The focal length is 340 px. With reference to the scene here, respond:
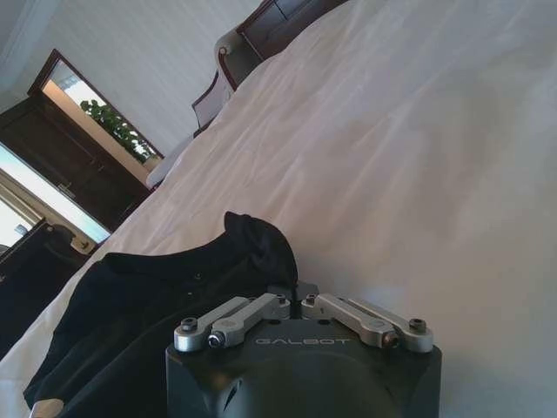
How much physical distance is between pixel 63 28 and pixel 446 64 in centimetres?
460.4

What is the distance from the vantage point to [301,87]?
0.629 meters

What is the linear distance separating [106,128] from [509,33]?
5925 millimetres

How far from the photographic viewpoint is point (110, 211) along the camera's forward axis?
4.663 m

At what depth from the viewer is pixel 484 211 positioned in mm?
182

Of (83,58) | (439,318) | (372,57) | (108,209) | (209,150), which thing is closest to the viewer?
(439,318)

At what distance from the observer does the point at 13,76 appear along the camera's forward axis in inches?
168.14

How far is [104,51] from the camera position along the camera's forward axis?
378.9cm

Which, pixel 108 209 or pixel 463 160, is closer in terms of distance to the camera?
pixel 463 160

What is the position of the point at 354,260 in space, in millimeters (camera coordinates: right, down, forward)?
(52, 31, 218)

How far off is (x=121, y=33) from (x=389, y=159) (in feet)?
13.735

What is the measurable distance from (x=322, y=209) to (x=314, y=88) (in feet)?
1.160

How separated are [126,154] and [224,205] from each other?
534.3 centimetres

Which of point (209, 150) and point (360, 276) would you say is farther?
point (209, 150)

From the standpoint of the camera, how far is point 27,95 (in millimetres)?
4391

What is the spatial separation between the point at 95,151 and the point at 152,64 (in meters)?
1.729

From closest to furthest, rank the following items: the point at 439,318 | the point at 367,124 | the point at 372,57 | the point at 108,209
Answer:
the point at 439,318 < the point at 367,124 < the point at 372,57 < the point at 108,209

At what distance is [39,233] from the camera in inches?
112.06

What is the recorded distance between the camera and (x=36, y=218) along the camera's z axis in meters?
4.418

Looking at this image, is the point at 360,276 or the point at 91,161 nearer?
the point at 360,276

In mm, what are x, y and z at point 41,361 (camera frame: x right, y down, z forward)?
(-323, 209, 472)

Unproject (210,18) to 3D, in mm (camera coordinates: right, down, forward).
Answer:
(-615, -1878, 3284)

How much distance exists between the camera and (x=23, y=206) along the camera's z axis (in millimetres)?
4376
